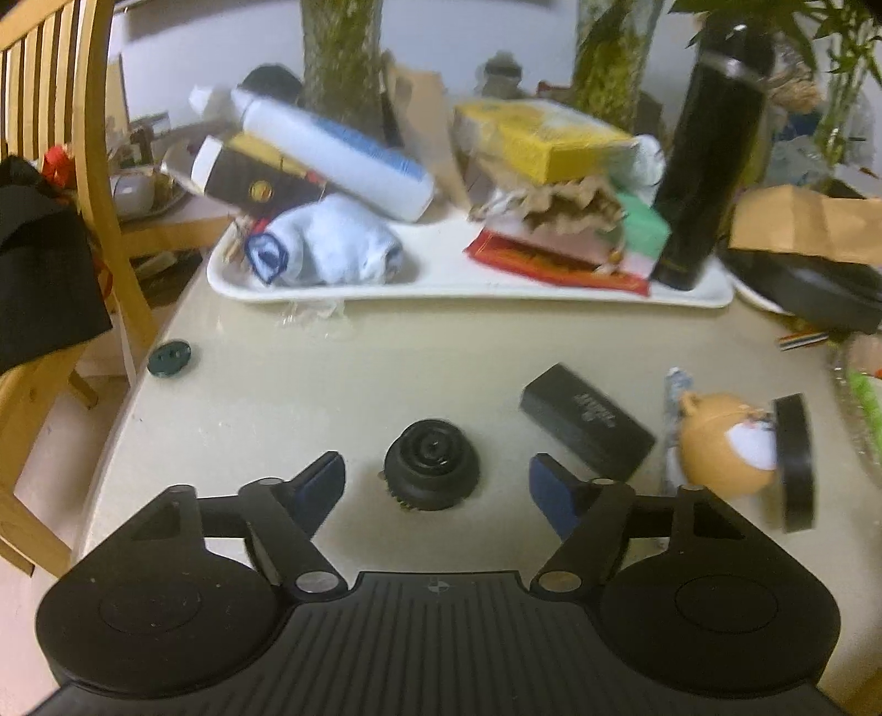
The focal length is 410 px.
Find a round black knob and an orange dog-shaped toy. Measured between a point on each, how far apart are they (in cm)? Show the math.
Round black knob: at (431, 466), depth ≈ 15.7 cm
Orange dog-shaped toy: at (728, 444), depth ≈ 14.0 cm
Offset in the image plane ≈ 12.6 cm
Depth offset = 15.7 − 14.0 = 1.7 cm
Straight-line distance = √(offset in the image plane² + depth offset²) = √(12.6² + 1.7²) = 12.7 cm
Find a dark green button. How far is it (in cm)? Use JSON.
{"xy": [170, 358], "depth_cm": 20.8}
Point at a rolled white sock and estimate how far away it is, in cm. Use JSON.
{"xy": [331, 248], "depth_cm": 23.4}
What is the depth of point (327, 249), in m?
0.23
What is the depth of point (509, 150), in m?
0.24
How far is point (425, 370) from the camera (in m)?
0.22
